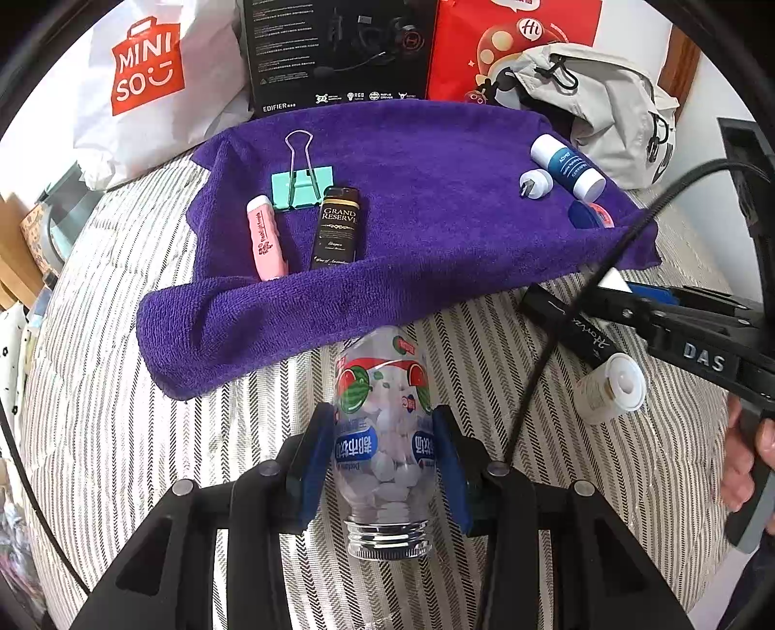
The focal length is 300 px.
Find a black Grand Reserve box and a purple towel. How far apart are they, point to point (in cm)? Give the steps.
Black Grand Reserve box: at (337, 228), depth ≈ 15.2 cm
Purple towel: at (436, 160), depth ≈ 21.7 cm
Gap in the image plane ≈ 11.4 cm
Depth gap = 21.7 - 15.2 = 6.5 cm
Straight-line distance = sqrt(gap in the image plane^2 + depth gap^2) = sqrt(11.4^2 + 6.5^2) = 13.1 cm
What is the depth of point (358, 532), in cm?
8.2
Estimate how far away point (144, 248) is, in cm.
17.3
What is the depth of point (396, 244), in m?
0.17
